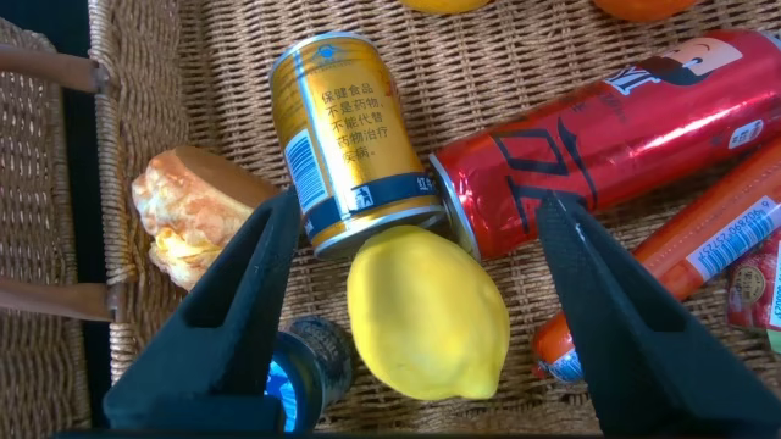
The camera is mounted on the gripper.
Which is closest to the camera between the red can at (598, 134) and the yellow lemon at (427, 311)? The nearer one is the yellow lemon.
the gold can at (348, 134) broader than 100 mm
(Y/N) N
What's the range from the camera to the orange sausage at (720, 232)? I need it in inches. 6.7 in from the camera.
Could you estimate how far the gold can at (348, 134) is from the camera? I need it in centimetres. 17.6 cm or so.
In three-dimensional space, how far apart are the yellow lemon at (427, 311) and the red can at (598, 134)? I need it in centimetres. approx 10.7 cm
